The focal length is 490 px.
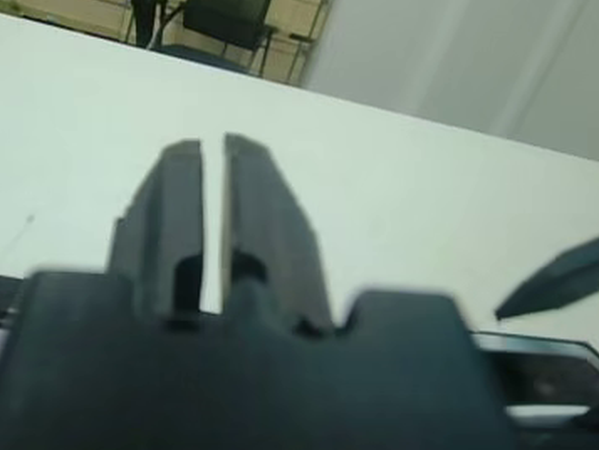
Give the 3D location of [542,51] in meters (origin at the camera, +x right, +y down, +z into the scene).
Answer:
(1.292, -0.942, 2.877)

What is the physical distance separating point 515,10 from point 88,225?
3.041 m

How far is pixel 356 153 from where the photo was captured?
1.679 ft

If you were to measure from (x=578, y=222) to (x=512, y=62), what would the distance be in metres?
2.663

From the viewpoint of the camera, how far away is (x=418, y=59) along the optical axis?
2817 millimetres

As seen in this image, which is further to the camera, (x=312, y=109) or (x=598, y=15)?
(x=598, y=15)

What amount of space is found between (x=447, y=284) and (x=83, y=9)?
7.930ft

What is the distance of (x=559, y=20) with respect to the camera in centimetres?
280.5

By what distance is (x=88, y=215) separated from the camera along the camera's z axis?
24.2 cm

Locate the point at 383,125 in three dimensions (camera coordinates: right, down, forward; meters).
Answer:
(0.109, -0.132, 0.676)

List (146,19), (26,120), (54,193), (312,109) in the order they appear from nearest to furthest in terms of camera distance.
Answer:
(54,193) → (26,120) → (312,109) → (146,19)

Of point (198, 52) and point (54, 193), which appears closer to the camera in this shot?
point (54, 193)

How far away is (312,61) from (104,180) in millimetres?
2635

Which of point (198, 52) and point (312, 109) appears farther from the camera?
point (198, 52)

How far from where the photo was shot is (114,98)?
1.377 ft

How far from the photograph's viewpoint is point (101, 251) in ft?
0.725

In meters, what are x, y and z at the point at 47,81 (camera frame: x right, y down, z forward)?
(-0.220, -0.126, 0.400)

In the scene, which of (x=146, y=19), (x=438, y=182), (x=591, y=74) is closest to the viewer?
(x=438, y=182)

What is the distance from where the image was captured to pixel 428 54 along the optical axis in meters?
2.814

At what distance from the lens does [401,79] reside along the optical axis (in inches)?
112.42

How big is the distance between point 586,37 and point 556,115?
1.283 ft

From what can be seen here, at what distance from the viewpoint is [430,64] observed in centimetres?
284.1

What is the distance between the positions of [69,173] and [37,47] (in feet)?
0.957
